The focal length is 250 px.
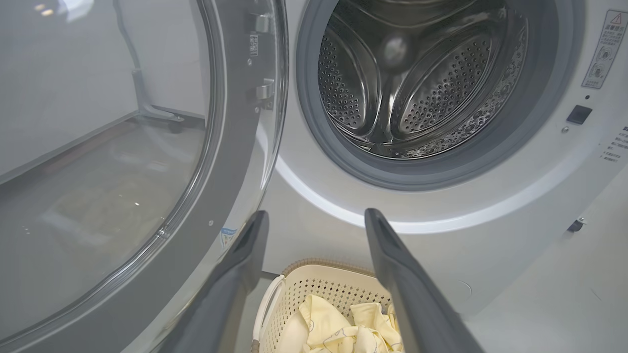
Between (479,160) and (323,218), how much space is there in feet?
0.770

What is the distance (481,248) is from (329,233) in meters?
0.242

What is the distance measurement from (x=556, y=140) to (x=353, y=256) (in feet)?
1.087

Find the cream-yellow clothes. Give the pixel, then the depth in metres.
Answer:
(337, 329), 0.427 metres

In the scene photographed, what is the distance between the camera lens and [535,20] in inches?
9.45

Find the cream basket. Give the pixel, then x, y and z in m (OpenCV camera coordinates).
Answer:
(311,293), at (-0.004, 0.218, 0.464)

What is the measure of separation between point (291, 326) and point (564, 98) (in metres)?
0.517

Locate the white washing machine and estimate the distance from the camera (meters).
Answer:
(311, 233), 0.428 meters

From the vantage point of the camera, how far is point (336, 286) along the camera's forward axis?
0.450m

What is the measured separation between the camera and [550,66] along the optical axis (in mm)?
252

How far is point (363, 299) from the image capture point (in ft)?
1.486

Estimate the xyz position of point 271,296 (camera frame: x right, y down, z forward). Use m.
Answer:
(-0.063, 0.181, 0.375)

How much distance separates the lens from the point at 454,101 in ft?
1.081

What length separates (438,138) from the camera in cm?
35.3

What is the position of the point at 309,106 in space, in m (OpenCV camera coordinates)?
(-0.006, -0.089, 0.316)

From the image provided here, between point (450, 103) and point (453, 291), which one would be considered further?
point (453, 291)

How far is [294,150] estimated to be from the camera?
358mm

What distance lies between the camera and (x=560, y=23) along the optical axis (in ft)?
0.745

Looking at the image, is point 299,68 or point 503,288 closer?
point 299,68
